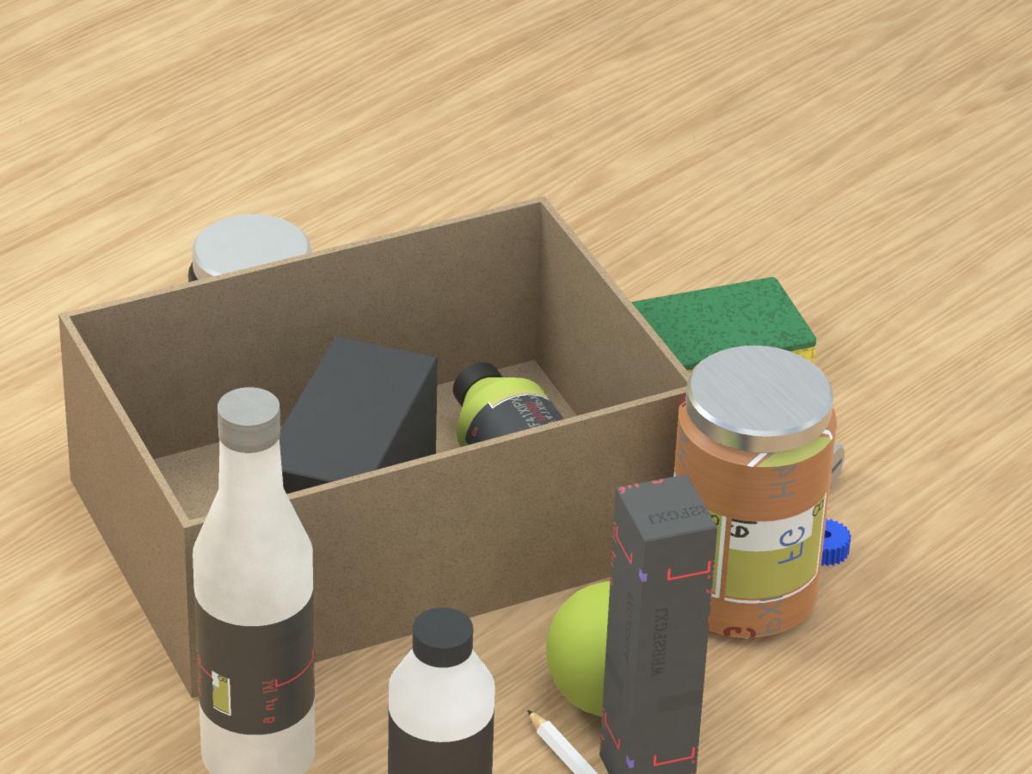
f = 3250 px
Which is at a greater distance from the camera, the box at (657, 628) or point (162, 250)? point (162, 250)
Which is at a greater distance from the camera, point (639, 305) or the bottle at (254, 604)? point (639, 305)
Which is at a greater distance from the camera, the jar at (760, 482) or point (102, 23)? point (102, 23)
